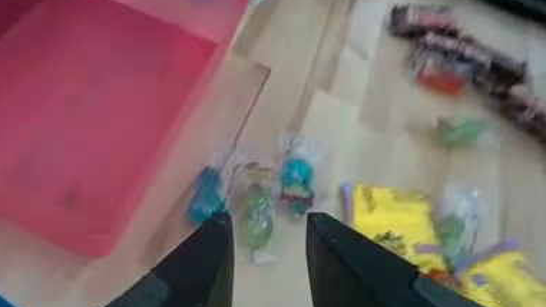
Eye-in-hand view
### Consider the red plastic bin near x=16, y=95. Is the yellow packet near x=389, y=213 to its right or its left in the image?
right

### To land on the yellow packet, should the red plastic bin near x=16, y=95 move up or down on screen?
down

